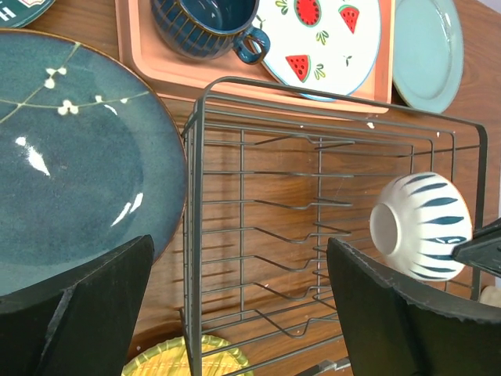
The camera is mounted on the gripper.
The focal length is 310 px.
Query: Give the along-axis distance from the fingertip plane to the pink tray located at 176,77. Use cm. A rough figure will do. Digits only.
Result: 17
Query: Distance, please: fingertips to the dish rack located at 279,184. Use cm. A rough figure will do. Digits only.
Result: 23
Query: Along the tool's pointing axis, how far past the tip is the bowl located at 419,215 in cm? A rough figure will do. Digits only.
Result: 9
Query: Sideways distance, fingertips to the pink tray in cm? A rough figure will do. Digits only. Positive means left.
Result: 6
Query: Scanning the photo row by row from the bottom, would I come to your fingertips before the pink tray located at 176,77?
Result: yes
